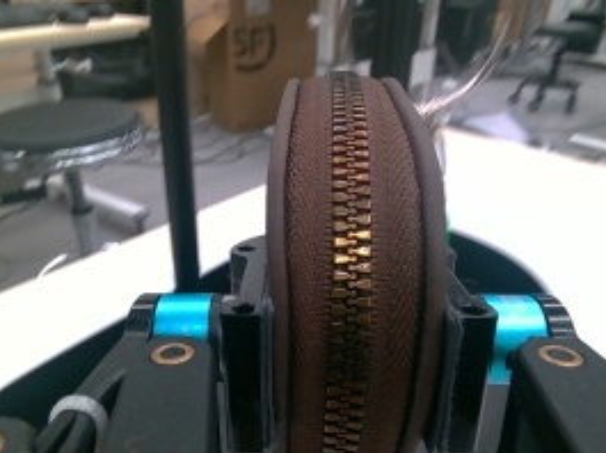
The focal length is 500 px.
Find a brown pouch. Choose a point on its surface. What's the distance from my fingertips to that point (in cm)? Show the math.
Where the fingertips would meet: at (337, 307), depth ≈ 11.4 cm
Brown pouch: at (357, 225), depth ≈ 7.5 cm
Forward = object depth − fingertip depth = 7.5 − 11.4 = -3.9 cm
Right of the fingertips ≈ 0.0 cm
Down from the fingertips ≈ -1.5 cm
Total distance = √(forward² + right² + down²) = √((-3.9)² + 0.0² + (-1.5)²) = 4.2 cm
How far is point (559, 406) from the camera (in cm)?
6.1
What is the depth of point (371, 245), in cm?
7.4
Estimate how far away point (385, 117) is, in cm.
8.6
